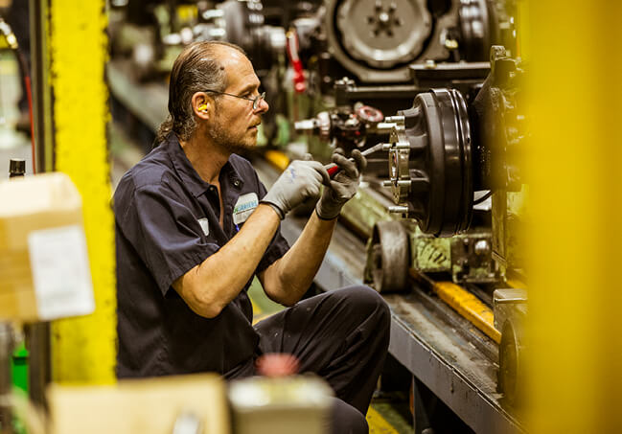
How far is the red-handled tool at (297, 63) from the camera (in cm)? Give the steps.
Edge pixels: (290, 27), (301, 92)
Real span across the view ≈ 25.5 cm
Span in pixels = √((301 - 290)² + (92 - 27)²) = 66 px
Focal length ≈ 1830 px
Distance from the camera = focal length × real span / span in pixels = 1830 × 25.5 / 66 = 707.0 cm
